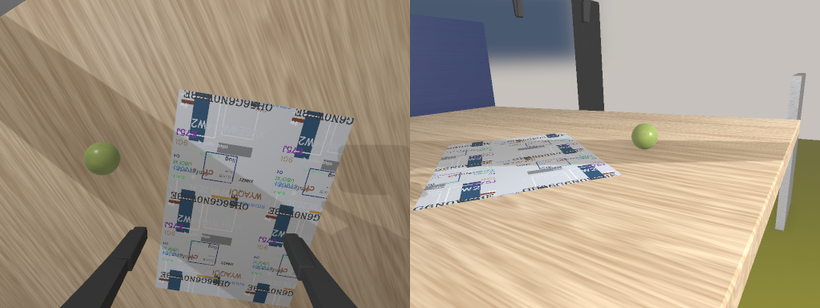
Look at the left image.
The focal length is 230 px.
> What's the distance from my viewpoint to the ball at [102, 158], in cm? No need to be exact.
25cm
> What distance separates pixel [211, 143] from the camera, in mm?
284mm
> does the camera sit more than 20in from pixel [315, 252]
no
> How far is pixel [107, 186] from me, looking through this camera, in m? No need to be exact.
0.30m
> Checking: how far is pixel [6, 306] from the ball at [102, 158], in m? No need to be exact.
0.34m
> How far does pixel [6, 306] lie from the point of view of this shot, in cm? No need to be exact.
37cm
